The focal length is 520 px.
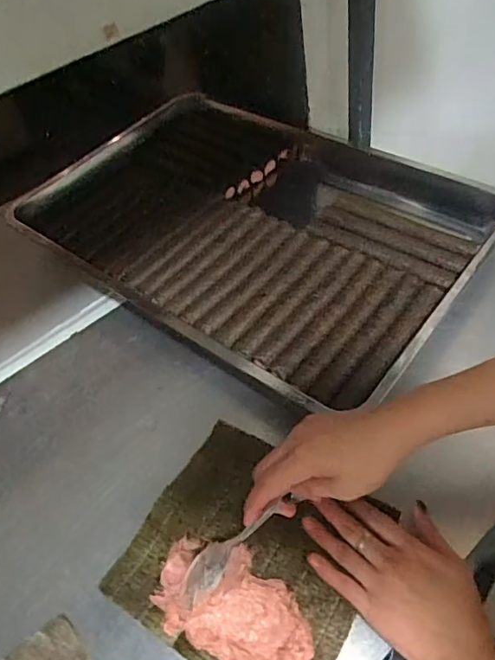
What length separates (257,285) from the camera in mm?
627

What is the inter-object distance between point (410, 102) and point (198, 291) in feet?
3.324

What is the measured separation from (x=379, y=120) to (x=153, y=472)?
1.207m

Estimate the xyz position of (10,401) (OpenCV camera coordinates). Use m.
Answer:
(-0.258, 0.079, 0.593)

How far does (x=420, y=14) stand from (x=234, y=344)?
0.867 meters

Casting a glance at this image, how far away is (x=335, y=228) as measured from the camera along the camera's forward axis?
0.664m

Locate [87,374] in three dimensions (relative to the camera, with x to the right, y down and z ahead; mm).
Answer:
(-179, 51, 603)

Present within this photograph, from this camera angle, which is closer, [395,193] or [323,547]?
[323,547]

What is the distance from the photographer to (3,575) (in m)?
0.496

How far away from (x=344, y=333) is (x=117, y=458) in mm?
269

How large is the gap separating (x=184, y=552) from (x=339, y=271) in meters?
0.352

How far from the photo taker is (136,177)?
733mm

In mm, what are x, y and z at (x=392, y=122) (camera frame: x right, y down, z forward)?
(397, -567, 1396)

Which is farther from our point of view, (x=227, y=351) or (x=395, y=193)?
(x=395, y=193)

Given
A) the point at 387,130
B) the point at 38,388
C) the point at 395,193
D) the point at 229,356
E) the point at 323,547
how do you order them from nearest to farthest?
the point at 323,547
the point at 229,356
the point at 38,388
the point at 395,193
the point at 387,130

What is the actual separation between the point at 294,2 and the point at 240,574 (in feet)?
2.131

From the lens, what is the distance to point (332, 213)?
0.684 meters

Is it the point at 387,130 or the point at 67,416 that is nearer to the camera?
the point at 67,416

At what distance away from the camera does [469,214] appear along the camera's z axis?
0.647 meters

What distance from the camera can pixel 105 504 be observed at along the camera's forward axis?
0.517 metres

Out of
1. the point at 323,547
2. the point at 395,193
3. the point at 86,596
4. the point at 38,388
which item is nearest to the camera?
the point at 323,547

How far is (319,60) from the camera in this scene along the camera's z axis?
721mm

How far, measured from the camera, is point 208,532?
472mm
